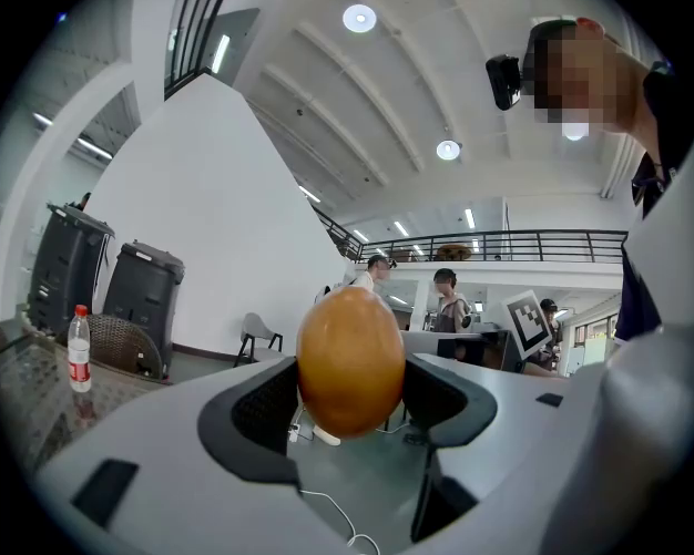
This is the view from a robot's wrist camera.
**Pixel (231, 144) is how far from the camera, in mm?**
1734 mm

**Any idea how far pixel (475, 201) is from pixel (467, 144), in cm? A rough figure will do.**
183 cm

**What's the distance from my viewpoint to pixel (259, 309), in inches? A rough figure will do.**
90 in

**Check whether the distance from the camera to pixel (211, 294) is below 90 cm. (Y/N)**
N

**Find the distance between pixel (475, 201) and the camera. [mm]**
4446 mm

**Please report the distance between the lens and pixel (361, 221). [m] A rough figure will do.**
7.15 m

